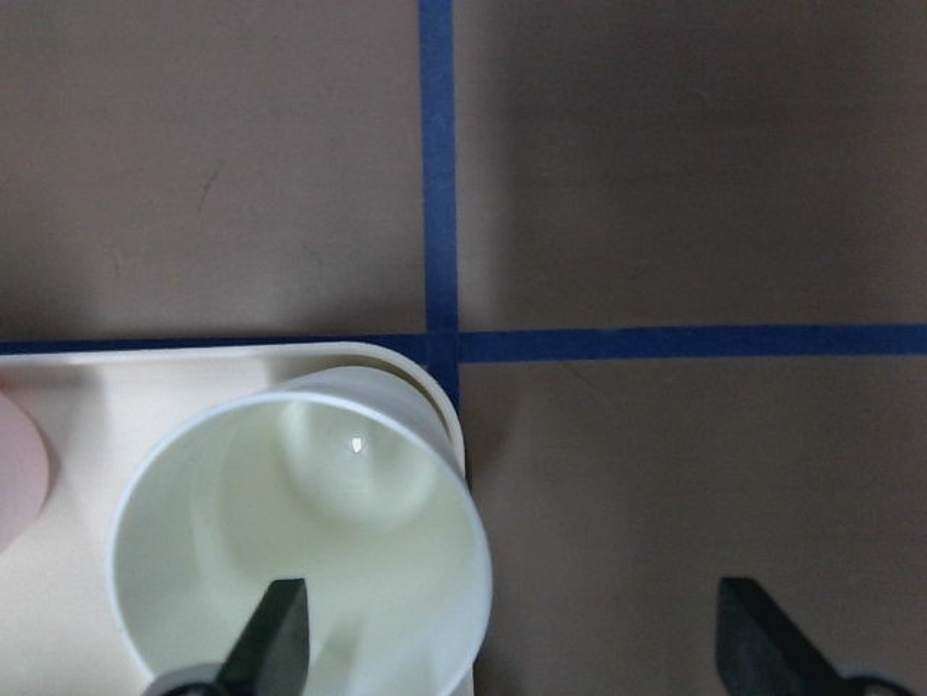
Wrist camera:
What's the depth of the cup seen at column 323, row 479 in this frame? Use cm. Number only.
21.7
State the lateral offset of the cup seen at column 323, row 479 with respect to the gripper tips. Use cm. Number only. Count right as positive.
-5.9
